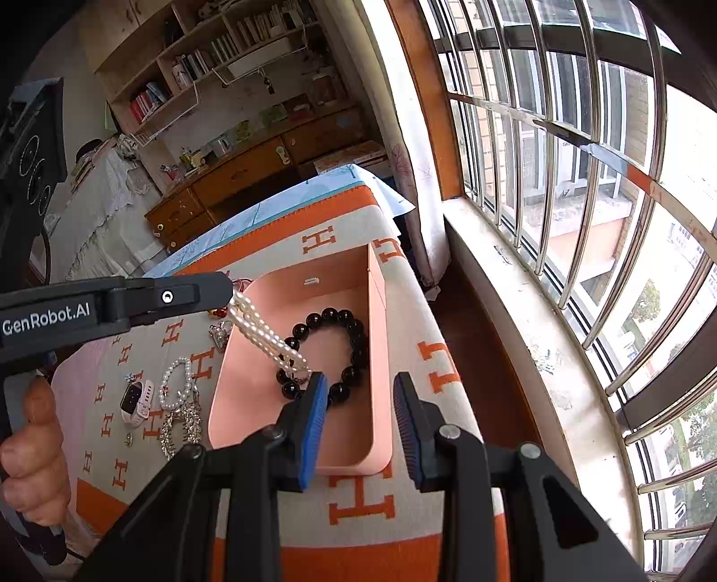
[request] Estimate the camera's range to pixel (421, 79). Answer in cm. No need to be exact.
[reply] It's roughly 60 cm from the lens.
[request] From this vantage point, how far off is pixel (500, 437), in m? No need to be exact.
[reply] Roughly 0.64 m from the viewpoint.
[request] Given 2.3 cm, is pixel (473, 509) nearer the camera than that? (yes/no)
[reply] No.
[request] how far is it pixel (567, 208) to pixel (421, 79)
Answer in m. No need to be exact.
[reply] Around 1.09 m.
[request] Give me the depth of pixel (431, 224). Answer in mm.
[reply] 831 mm, roughly.
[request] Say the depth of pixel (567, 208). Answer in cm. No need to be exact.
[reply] Approximately 110 cm.
